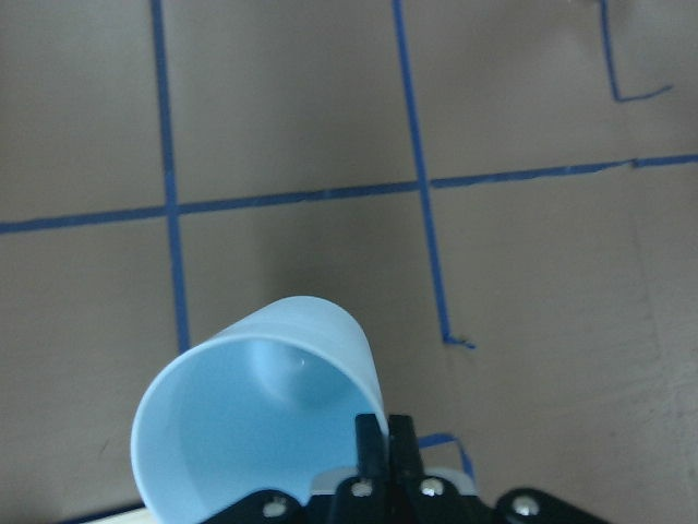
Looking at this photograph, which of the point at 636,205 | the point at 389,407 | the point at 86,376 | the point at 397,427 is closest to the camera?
the point at 397,427

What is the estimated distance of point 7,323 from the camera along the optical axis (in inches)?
15.58

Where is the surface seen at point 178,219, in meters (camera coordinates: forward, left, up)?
(0.435, 0.149, 0.038)

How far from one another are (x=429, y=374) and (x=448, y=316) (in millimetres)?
58

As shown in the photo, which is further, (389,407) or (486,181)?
(486,181)

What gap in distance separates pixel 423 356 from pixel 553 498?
14.18 inches

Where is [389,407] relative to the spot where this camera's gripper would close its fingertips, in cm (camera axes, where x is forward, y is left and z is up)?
(29.2, -2.2, -7.1)

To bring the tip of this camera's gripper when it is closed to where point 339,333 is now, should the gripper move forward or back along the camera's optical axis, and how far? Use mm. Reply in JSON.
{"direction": "forward", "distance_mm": 25}

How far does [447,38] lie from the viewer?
522 mm

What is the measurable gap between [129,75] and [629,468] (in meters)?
0.602

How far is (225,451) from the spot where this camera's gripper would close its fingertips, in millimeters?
67

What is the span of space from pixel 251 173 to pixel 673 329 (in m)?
0.468

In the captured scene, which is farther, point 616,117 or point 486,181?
point 616,117

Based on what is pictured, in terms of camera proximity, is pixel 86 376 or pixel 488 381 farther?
pixel 488 381

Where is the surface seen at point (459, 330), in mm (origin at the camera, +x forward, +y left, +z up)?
(479, -102, -62)

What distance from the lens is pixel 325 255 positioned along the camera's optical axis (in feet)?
1.512

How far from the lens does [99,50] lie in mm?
440

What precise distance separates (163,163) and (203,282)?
0.359 ft

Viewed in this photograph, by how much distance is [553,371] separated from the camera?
1.633ft

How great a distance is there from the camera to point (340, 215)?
0.472 m

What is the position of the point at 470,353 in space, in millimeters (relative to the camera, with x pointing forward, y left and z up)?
(478, -112, -84)

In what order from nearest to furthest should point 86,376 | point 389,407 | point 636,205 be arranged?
point 86,376 < point 389,407 < point 636,205

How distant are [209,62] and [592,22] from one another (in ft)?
1.392

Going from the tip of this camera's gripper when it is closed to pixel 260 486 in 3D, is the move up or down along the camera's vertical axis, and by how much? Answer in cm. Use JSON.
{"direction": "down", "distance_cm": 2.3}

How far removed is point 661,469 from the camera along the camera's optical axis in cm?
51.1

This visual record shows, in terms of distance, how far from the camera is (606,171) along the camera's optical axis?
1.791 ft

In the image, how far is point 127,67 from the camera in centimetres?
44.3
